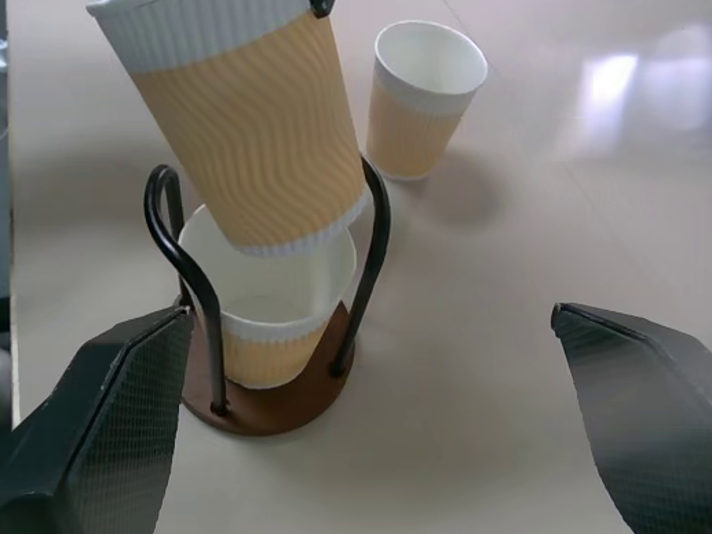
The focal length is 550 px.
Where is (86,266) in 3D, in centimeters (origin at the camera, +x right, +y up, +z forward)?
(-15.9, 0.0, 31.1)

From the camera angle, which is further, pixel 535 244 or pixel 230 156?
pixel 535 244

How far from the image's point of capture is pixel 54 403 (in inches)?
2.49

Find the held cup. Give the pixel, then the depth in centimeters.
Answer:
(251, 123), 15.3 centimeters

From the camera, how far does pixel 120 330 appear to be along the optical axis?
0.266 feet

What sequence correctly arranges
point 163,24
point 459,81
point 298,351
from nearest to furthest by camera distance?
1. point 163,24
2. point 298,351
3. point 459,81

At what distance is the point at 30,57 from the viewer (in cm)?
40.2

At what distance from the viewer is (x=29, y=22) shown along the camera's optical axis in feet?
1.384

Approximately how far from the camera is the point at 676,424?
0.071m

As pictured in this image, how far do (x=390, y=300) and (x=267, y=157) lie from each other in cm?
18.7

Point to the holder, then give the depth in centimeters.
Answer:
(208, 304), 19.5 centimeters

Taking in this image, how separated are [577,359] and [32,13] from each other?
50.2 cm

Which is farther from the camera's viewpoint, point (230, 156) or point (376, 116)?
point (376, 116)

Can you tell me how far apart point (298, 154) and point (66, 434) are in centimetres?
12.1

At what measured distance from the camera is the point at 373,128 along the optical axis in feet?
1.216

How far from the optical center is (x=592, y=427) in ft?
0.304

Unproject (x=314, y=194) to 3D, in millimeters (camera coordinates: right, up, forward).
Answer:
(-14, 24, 179)

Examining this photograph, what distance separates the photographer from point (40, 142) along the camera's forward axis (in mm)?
357

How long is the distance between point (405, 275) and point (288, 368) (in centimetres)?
11.3
